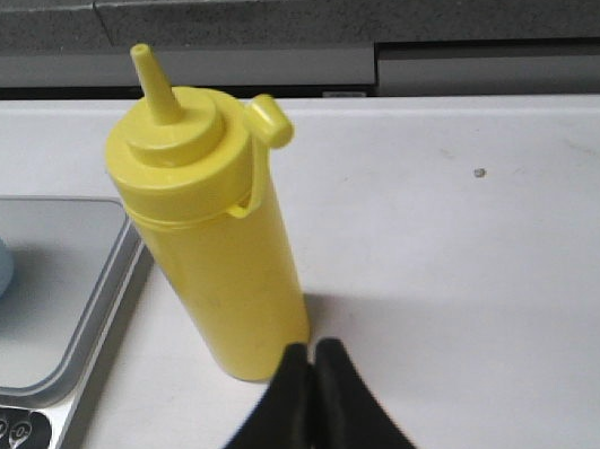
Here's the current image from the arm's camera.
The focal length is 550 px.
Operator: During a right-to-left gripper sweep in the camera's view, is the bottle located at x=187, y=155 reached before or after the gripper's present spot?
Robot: after
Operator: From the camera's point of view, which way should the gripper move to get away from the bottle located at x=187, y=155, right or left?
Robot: right
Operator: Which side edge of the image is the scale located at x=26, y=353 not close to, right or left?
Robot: right
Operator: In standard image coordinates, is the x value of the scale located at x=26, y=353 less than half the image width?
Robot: yes
